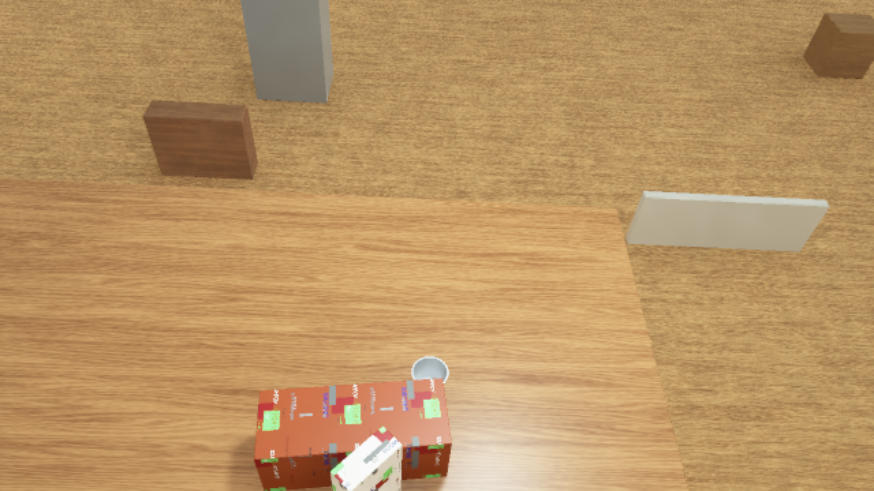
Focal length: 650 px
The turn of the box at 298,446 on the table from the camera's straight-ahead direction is 80°.
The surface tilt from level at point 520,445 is 0°.
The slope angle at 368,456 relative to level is 0°.
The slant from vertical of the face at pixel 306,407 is 90°.
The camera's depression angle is 46°.
